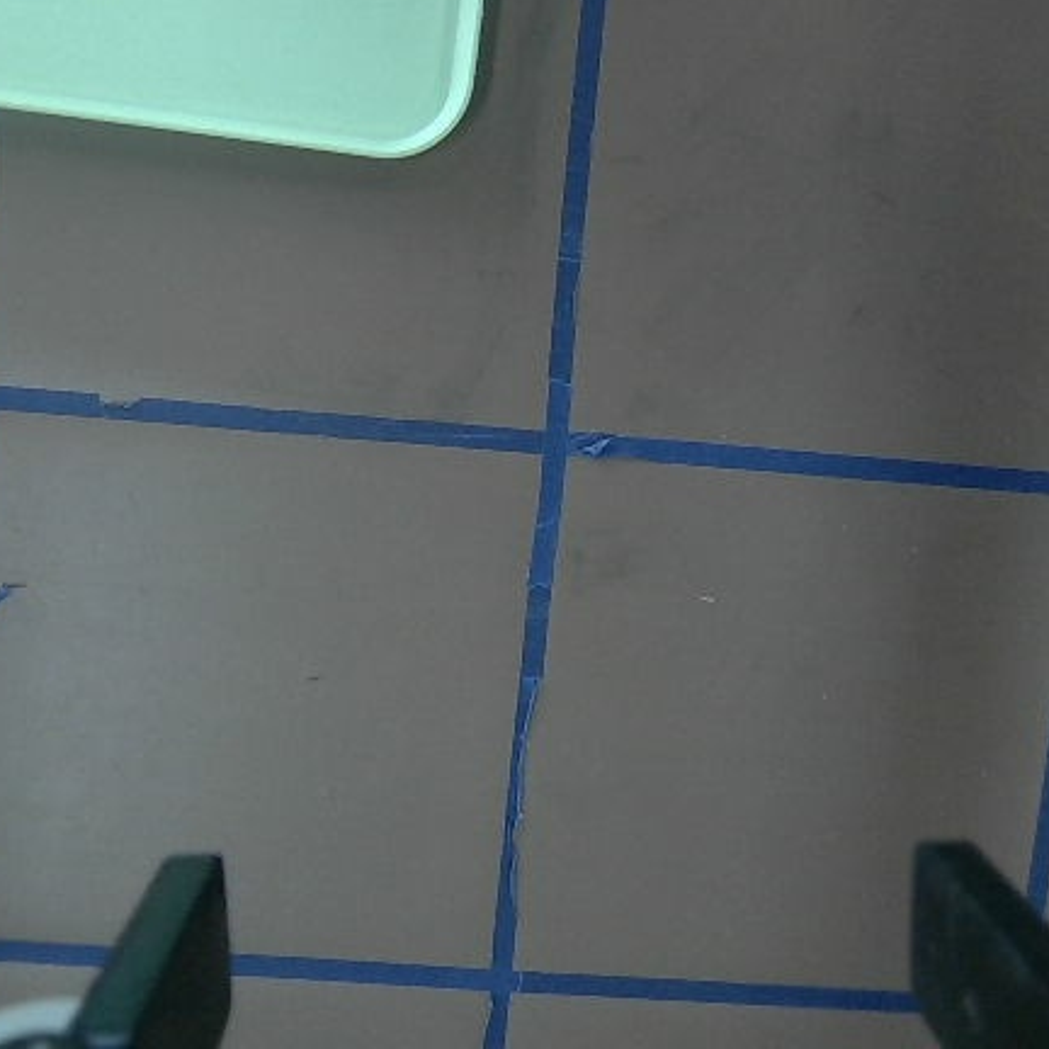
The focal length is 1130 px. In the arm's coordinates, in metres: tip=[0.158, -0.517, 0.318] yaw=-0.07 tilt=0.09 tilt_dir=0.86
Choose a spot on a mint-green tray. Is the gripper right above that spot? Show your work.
Mint-green tray: at (304, 15)
Spot straight below the gripper: (472, 587)
Offset right in the picture ≈ -0.061 m
Offset up in the picture ≈ 0.232 m
Picture right, in the arm's axes = (cos(yaw), sin(yaw)) = (cos(-0.07), sin(-0.07)) = (0.998, -0.070)
Picture up, in the arm's axes = (-sin(yaw), cos(yaw)) = (0.070, 0.998)
Move = offset right × picture right + offset up × picture up = -0.061 × (0.998, -0.070) + 0.232 × (0.070, 0.998) = (-0.045, 0.236) m
Target = tip + move = (0.158, -0.517) + (-0.045, 0.236) = (0.113, -0.281) m
Distance to move = √((-0.045)² + 0.236²) = 0.240 m
Lined up (within 0.02 m)? 0.240 ≥ 0.02, so no
